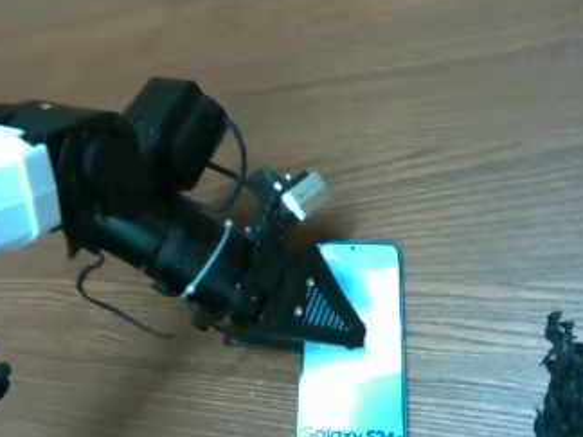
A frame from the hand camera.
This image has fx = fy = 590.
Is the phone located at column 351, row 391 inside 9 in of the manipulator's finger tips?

No.

